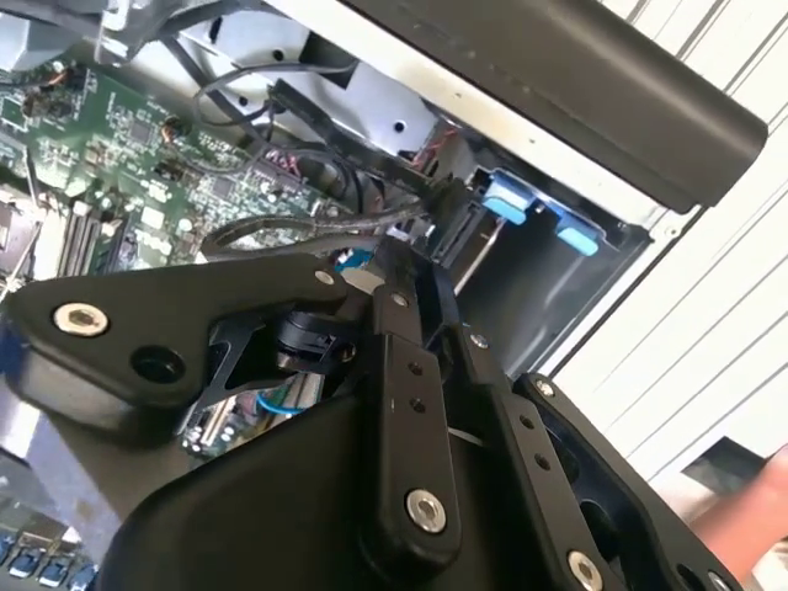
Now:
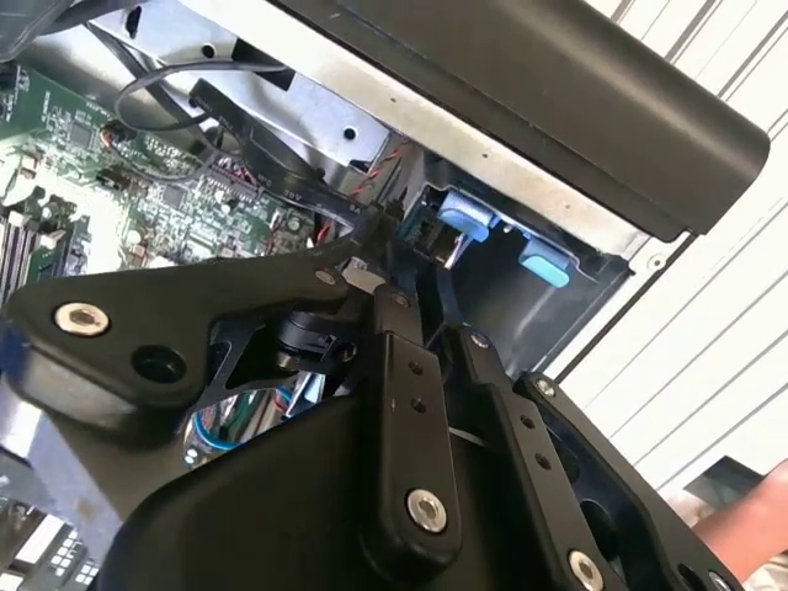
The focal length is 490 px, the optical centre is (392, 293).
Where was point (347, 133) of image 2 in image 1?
[397, 126]
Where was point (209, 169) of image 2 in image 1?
[257, 162]
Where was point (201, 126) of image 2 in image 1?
[252, 122]
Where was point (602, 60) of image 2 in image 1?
[630, 62]
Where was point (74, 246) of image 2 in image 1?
[128, 235]
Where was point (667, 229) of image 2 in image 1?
[682, 203]
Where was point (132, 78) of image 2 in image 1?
[192, 80]
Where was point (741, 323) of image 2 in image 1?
[743, 305]
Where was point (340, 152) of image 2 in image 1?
[389, 143]
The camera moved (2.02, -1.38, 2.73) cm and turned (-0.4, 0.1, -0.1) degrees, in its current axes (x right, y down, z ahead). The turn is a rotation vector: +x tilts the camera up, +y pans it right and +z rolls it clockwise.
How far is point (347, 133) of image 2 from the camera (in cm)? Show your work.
Match in image 1: (397, 126)
Lens distortion: small
With the camera's turn undone = (397, 126) rotated by (0.4, -0.1, 0.1) degrees = (396, 122)
Disparity in x = 396 − 347 = 49 px
Pixels from centre = 396 − 392 = 4 px
Depth = (focal length × move right − pixels from centre × move ahead) ÷ disparity = (490 × 2.02 − 4 × 2.73) ÷ 49 = (989.8 − 10.92) ÷ 49 = 978.88 ÷ 49 = 20.0 cm
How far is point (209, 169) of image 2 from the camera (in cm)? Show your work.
Match in image 1: (257, 162)
Lens distortion: small
With the camera's turn undone = (257, 162) rotated by (0.4, -0.1, 0.1) degrees = (256, 158)
Disparity in x = 256 − 209 = 47 px
Pixels from centre = 256 − 392 = -136 px
Depth = (focal length × move right − pixels from centre × move ahead) ÷ disparity = (490 × 2.02 − (-136) × 2.73) ÷ 47 = (989.8 − (-371.28)) ÷ 47 = 1361.08 ÷ 47 = 29.0 cm
